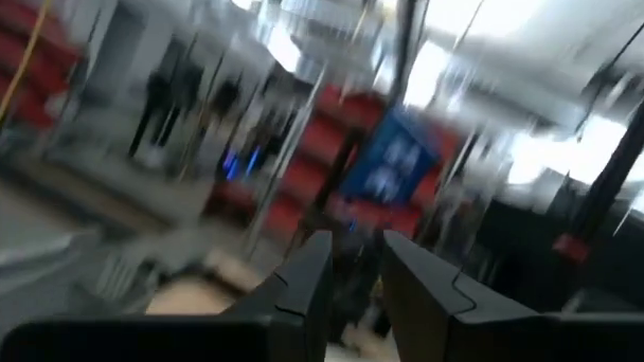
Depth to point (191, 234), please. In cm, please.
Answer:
317.3 cm.
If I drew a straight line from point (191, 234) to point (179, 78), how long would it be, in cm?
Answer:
200.7 cm.
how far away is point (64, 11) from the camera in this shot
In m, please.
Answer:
3.057 m.
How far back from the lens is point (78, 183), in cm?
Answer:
310.2 cm.
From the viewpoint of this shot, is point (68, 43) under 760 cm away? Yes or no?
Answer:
Yes.
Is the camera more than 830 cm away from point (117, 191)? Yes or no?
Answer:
No.
